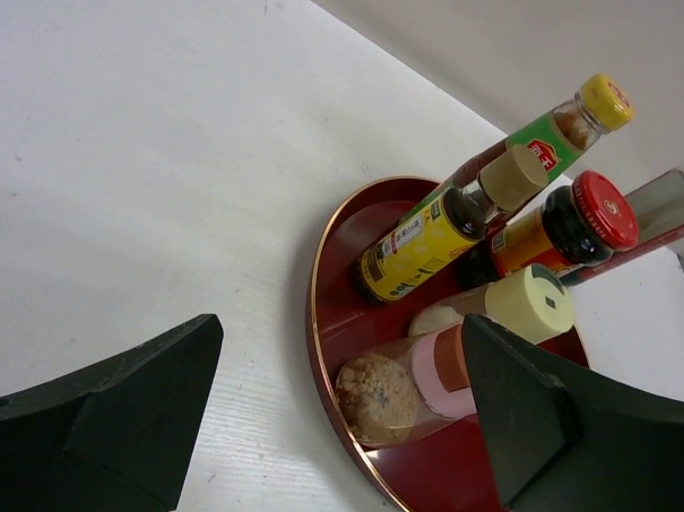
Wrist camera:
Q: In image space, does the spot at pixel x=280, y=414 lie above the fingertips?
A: no
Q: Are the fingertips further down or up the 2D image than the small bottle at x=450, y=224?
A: down
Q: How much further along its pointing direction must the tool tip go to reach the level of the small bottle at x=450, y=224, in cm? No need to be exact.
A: 11 cm
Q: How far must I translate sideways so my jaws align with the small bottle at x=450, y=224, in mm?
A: 62 mm right
